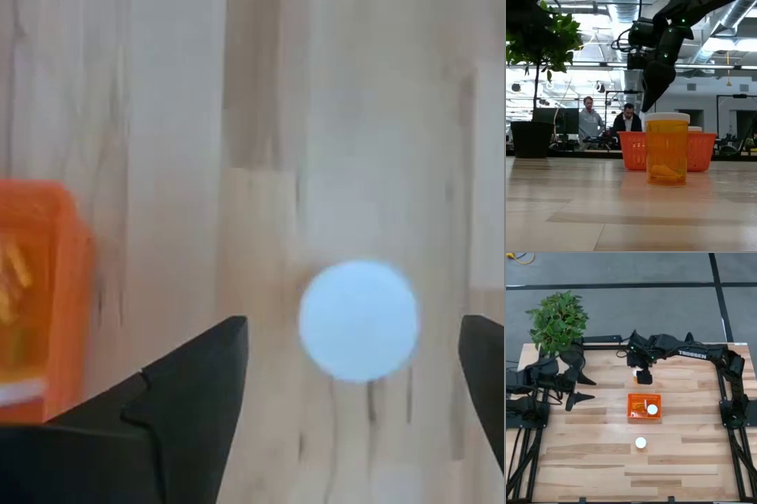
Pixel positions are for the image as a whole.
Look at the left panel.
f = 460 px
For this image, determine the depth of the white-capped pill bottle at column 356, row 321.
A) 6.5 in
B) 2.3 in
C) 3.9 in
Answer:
A) 6.5 in
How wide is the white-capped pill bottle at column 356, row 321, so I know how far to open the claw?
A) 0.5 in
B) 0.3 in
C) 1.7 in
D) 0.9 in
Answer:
C) 1.7 in
